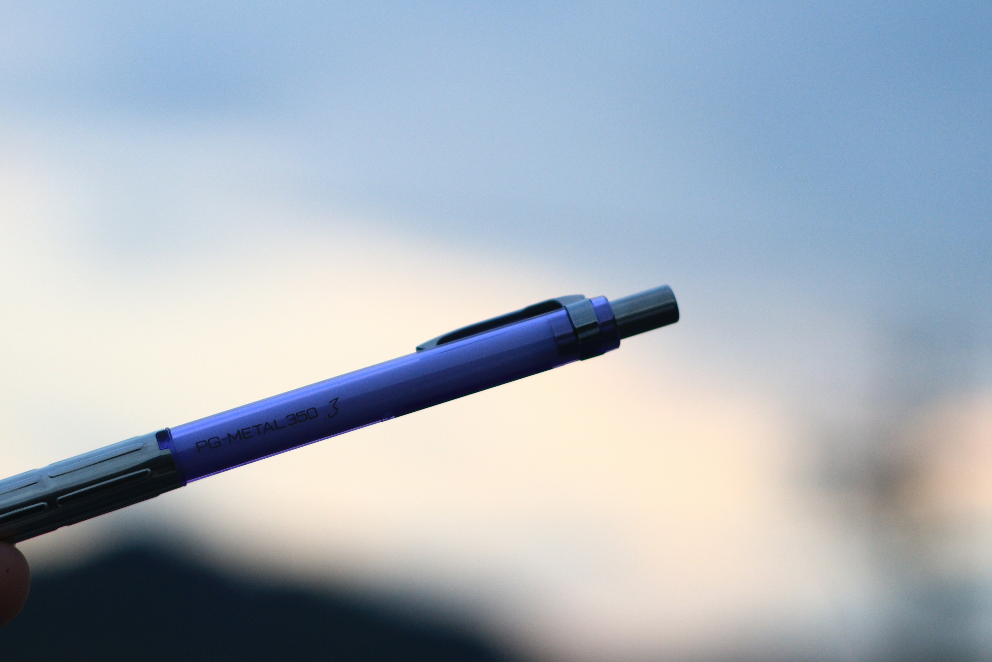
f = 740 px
The translucent purple plastic barrel at pixel column 382, row 392: how wide?
=> 0.9 cm
From where this photo was taken, how far away is the translucent purple plastic barrel at pixel column 382, row 392?
=> 12.1 cm
The translucent purple plastic barrel at pixel column 382, row 392 — real length?
=> 7.5 cm
